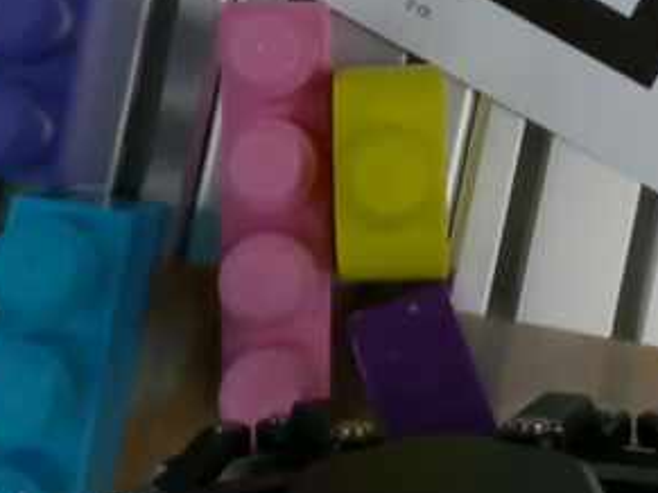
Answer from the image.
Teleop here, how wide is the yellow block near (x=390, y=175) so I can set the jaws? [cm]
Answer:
About 2.9 centimeters.
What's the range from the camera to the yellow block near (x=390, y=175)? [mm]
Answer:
About 264 millimeters.
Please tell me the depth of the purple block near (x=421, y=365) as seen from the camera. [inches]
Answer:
About 11.2 inches.
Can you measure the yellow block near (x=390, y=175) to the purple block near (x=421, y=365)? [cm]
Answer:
About 5.8 centimeters.
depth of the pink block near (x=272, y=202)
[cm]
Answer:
About 27.6 centimeters.
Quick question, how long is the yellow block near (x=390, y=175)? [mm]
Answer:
About 59 millimeters.
